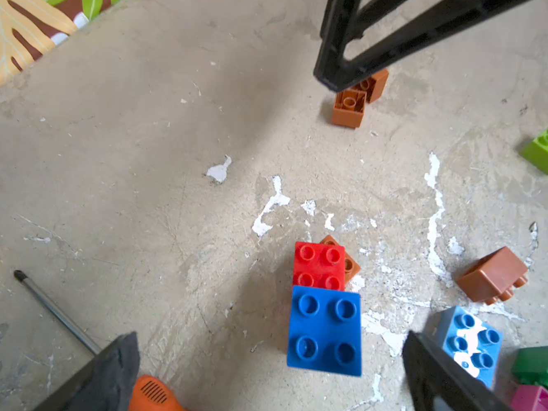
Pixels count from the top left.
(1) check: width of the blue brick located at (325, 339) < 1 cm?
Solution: Nope
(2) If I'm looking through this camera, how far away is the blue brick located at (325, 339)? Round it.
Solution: 12 cm
